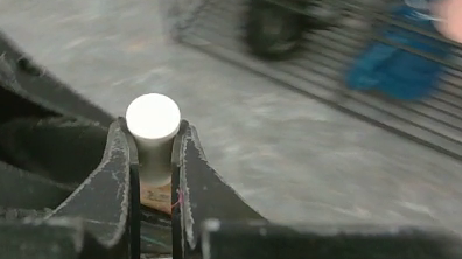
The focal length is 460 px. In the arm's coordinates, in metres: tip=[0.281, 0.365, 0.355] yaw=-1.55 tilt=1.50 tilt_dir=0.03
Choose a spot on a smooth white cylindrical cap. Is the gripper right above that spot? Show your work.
Smooth white cylindrical cap: at (153, 114)
Going straight down, the gripper lands at: (159, 135)
Error right in the picture ≈ 0.001 m
Error up in the picture ≈ -0.004 m
Picture right, in the arm's axes = (cos(yaw), sin(yaw)) = (cos(-1.55), sin(-1.55)) = (0.021, -1.000)
Picture up, in the arm's axes = (-sin(yaw), cos(yaw)) = (1.000, 0.021)
Move = error right * picture right + error up * picture up = 0.001 * (0.021, -1.000) + (-0.004) * (1.000, 0.021) = (-0.004, -0.001) m
Goal = tip + move = (0.281, 0.365) + (-0.004, -0.001) = (0.277, 0.364) m
Length of the move = sqrt((-0.004)^2 + (-0.001)^2) = 0.004 m
Lined up (within 0.02 m)? 0.004 < 0.02, so yes
